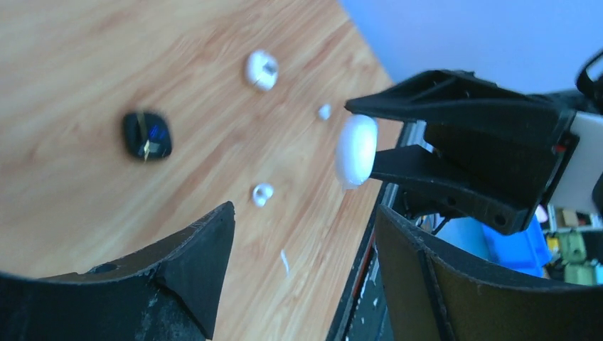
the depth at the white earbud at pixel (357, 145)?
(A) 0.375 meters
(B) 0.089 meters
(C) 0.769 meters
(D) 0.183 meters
D

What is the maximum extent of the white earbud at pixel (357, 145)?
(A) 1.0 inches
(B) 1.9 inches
B

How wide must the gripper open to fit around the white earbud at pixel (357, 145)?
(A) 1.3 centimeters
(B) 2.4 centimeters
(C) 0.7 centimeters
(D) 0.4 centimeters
B

